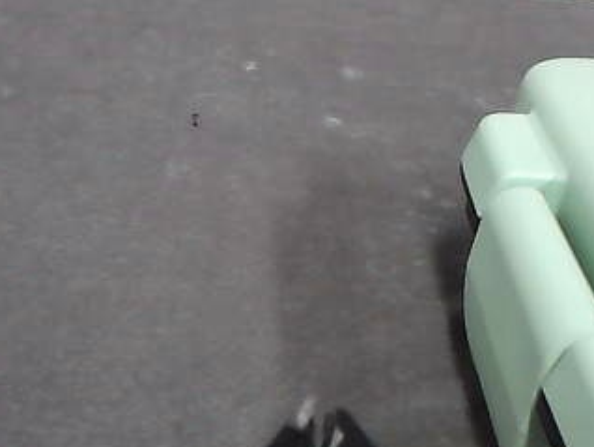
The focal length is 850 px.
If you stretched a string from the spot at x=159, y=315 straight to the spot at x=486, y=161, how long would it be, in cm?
Approximately 13.2 cm.
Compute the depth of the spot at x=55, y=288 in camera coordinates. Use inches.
Approximately 12.8 in.
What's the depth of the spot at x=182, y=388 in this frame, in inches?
Approximately 11.3 in.
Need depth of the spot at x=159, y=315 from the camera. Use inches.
Approximately 12.5 in.
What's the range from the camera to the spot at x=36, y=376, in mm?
Approximately 286 mm.
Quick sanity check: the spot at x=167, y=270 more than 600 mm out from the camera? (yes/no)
No.
